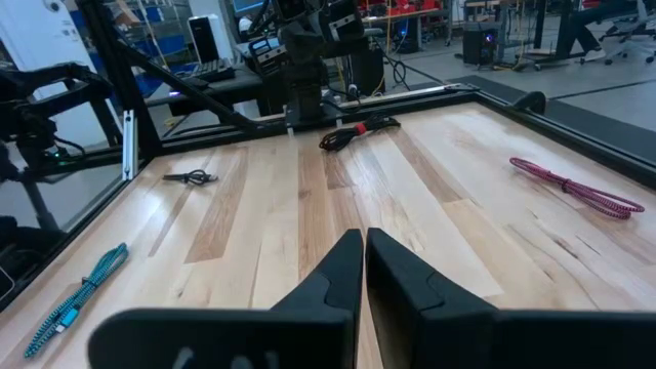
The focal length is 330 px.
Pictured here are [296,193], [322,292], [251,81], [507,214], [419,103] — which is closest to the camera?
[322,292]

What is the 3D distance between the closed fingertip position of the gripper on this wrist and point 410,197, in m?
0.34

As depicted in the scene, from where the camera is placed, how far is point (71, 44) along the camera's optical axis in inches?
140.87

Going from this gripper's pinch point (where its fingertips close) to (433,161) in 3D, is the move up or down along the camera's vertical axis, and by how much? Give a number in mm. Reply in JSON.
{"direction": "up", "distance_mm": 57}

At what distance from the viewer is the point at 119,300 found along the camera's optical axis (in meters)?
0.34

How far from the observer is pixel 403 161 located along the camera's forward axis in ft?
1.77

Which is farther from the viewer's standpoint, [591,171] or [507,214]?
[591,171]

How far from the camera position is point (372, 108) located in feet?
2.55

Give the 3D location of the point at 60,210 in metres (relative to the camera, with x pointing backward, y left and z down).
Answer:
(-0.568, 0.467, 0.043)

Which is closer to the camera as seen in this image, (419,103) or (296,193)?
(296,193)

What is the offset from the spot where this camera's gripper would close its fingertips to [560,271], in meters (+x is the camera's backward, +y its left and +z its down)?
(-0.185, -0.191, 0.057)

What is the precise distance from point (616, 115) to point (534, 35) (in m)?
2.61

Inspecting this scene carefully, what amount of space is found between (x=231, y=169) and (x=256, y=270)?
12.07 inches

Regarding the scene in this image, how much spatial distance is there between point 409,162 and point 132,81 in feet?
1.90

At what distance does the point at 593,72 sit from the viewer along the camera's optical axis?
3.94m

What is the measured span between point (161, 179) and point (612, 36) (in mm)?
5815

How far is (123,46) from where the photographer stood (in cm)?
64.2

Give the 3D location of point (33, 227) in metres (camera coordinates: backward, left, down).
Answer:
(-0.513, 0.464, 0.064)

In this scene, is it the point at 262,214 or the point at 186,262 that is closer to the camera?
the point at 186,262

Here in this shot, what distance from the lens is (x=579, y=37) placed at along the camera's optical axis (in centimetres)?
432.5

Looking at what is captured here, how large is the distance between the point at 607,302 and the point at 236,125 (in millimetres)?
685

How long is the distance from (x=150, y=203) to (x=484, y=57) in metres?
5.51

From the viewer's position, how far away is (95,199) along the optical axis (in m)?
0.58

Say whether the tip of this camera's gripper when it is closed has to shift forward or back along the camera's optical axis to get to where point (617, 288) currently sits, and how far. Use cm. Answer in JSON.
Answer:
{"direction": "forward", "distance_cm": 16.1}

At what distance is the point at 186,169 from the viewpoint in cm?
65.1

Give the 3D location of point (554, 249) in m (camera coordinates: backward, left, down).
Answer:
(-0.318, -0.212, 0.061)

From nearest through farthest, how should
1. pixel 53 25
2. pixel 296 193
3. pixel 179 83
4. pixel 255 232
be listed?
pixel 255 232, pixel 296 193, pixel 179 83, pixel 53 25
